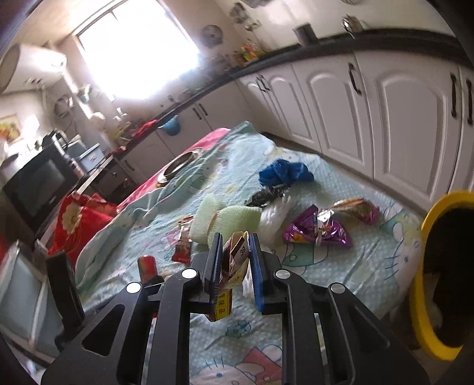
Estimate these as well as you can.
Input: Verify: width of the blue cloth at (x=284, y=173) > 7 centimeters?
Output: no
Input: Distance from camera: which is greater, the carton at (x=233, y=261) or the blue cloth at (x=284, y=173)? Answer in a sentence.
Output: Seen from the camera, of the carton at (x=233, y=261) and the blue cloth at (x=284, y=173) the further one is the blue cloth.
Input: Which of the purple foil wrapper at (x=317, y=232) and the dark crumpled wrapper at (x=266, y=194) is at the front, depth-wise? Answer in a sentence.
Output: Looking at the purple foil wrapper at (x=317, y=232) and the dark crumpled wrapper at (x=266, y=194), the camera sits closer to the purple foil wrapper.
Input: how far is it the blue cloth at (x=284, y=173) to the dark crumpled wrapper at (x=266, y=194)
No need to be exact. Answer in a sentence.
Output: The straight-line distance between the blue cloth at (x=284, y=173) and the dark crumpled wrapper at (x=266, y=194) is 3 inches.
